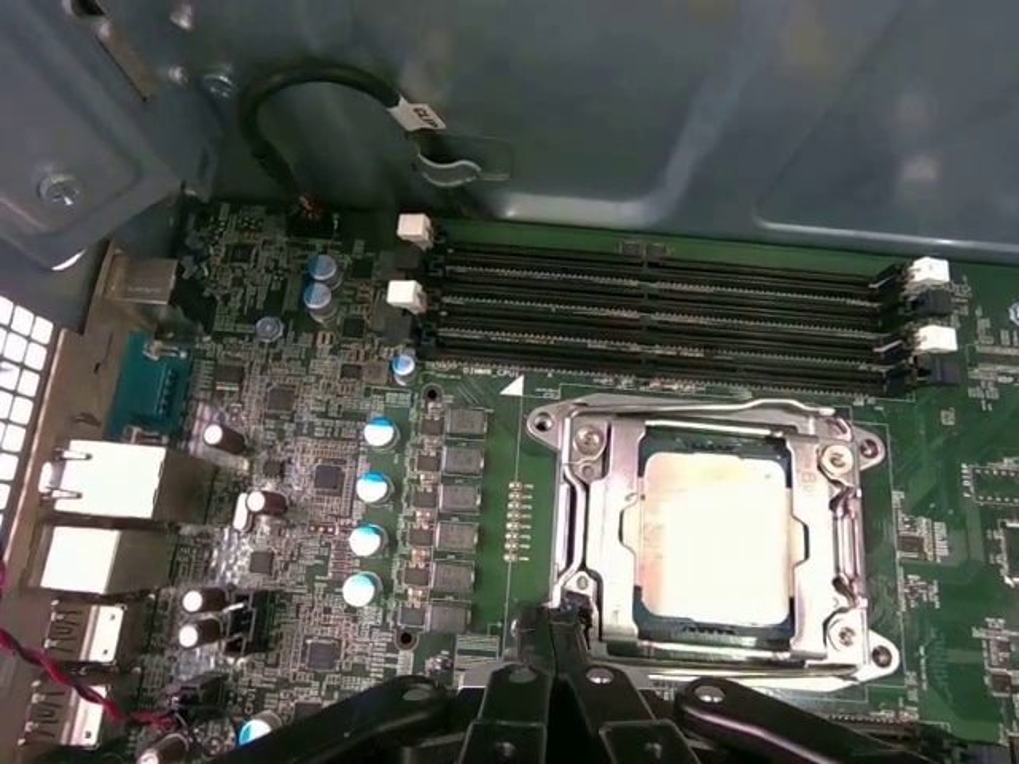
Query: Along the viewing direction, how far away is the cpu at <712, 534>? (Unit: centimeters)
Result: 16.8cm
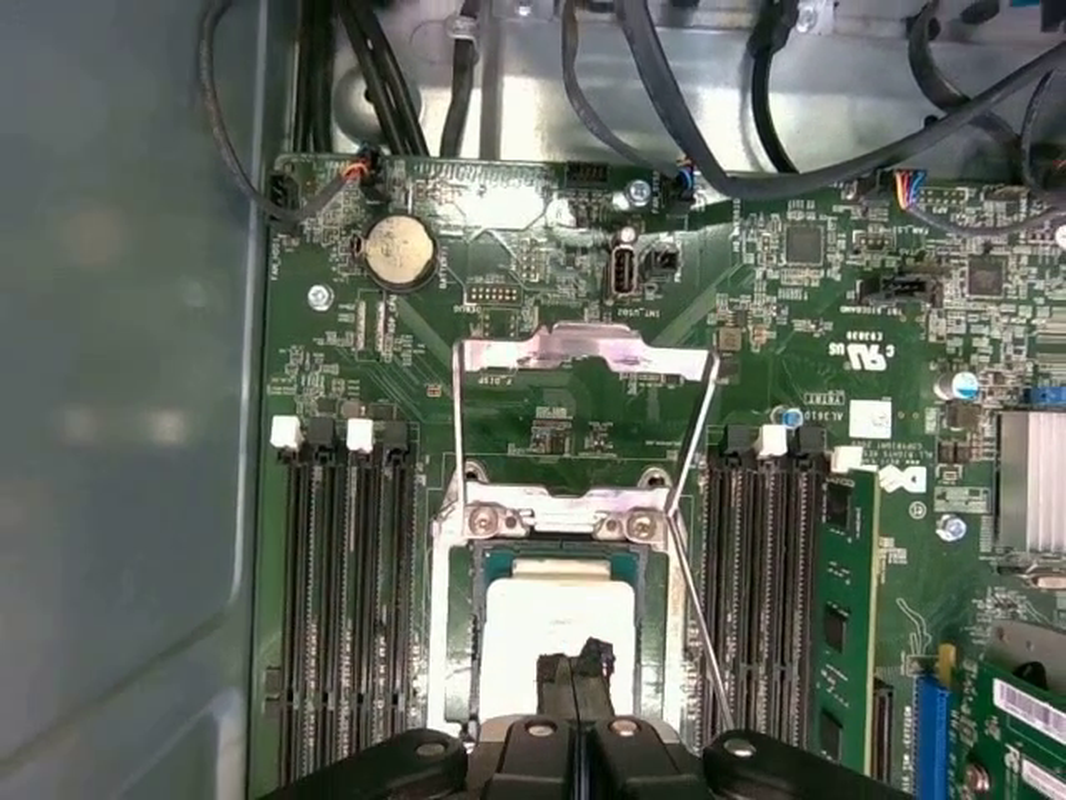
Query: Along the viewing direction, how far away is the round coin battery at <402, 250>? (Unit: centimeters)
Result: 19.4cm
